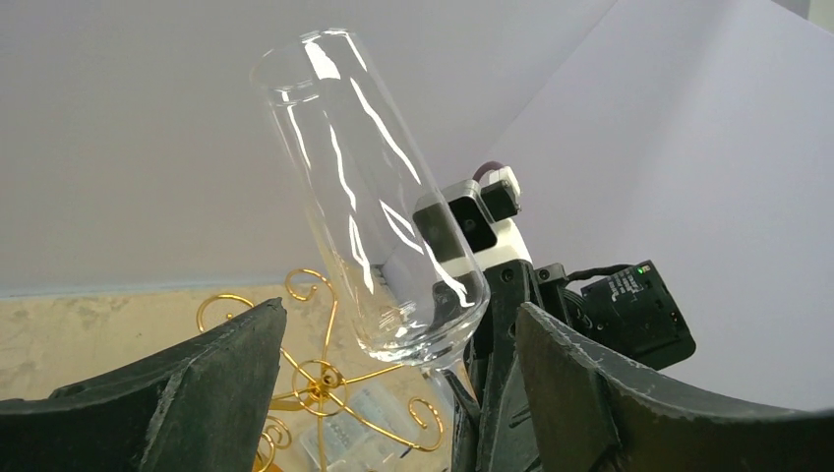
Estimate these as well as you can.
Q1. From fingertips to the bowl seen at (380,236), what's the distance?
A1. 2.7 cm

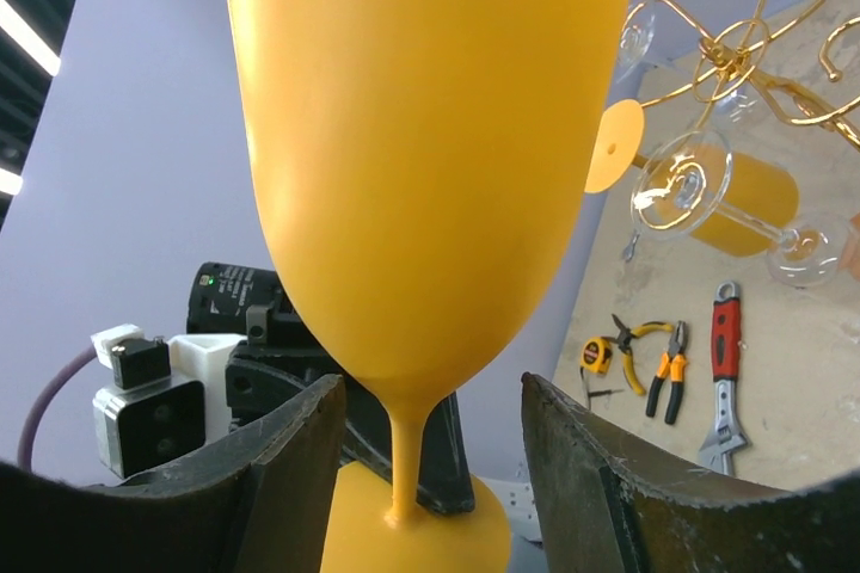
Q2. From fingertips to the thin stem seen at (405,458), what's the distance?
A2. 2.7 cm

